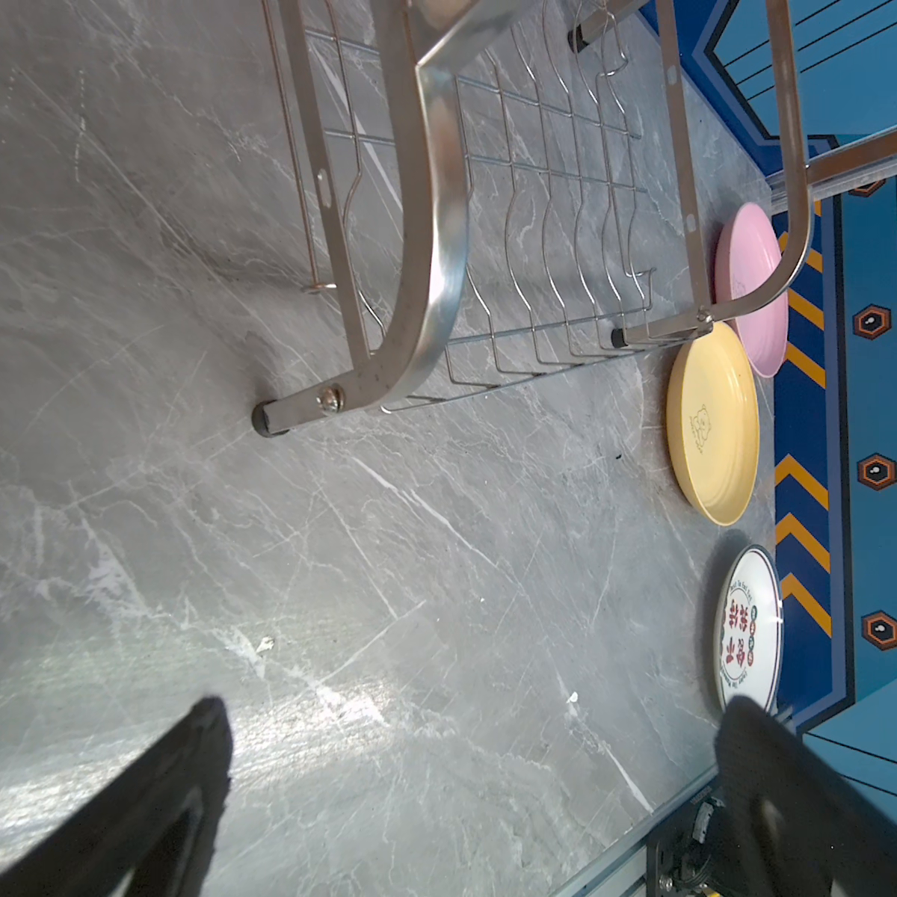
axial distance tip to the dish rack at <519, 291> ... 298 millimeters
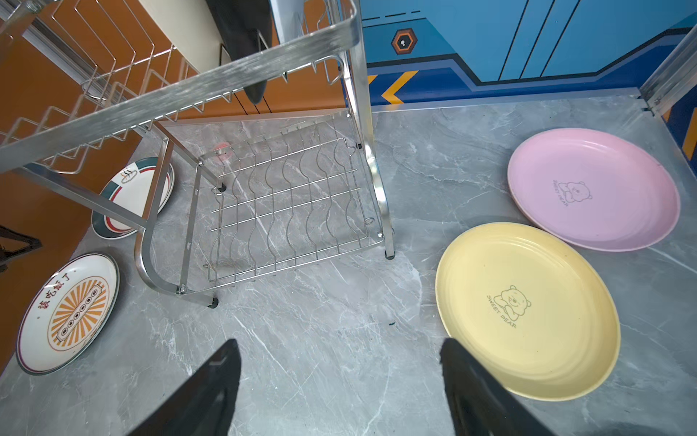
axial distance tip to the round plate at <526, 306> ... 173 millimeters
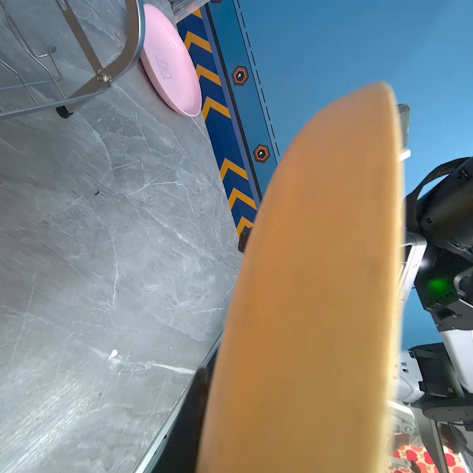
axial distance tip to the dish rack at <20, 71> ... 267 millimeters
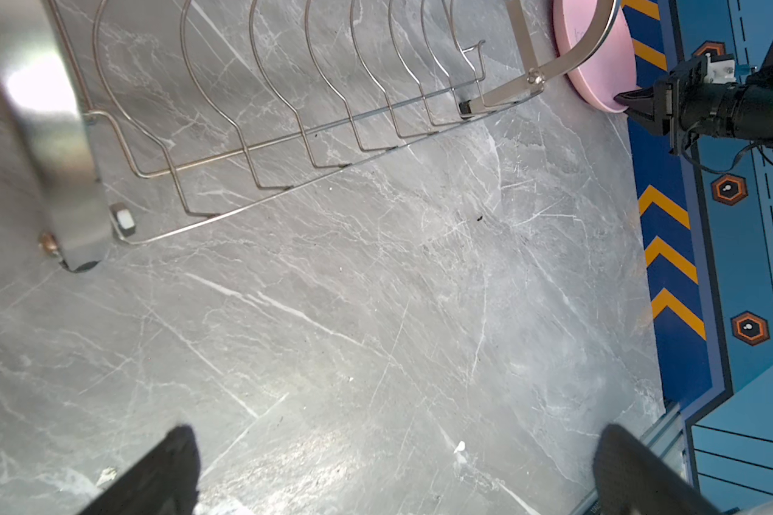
axial distance tip to the dish rack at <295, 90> ... 220 millimeters
